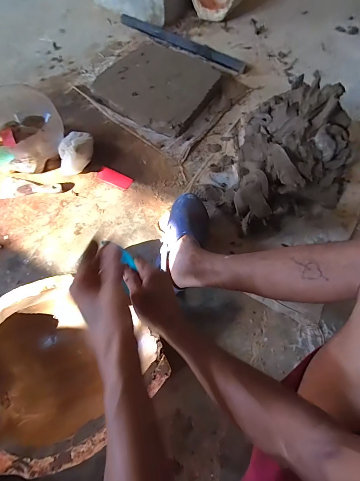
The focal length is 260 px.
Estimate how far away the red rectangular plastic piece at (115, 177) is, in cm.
77.2
